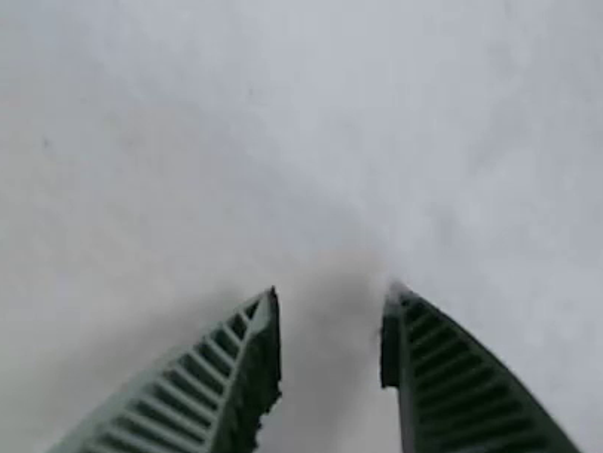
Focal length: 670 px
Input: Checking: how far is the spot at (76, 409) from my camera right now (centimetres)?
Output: 15.3 cm
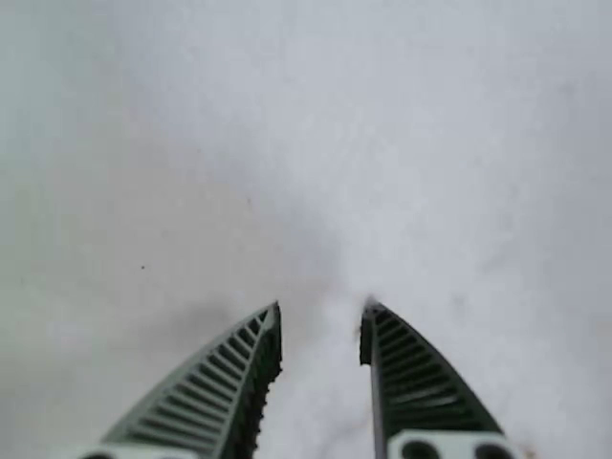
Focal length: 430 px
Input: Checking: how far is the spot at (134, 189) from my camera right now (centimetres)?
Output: 15.5 cm
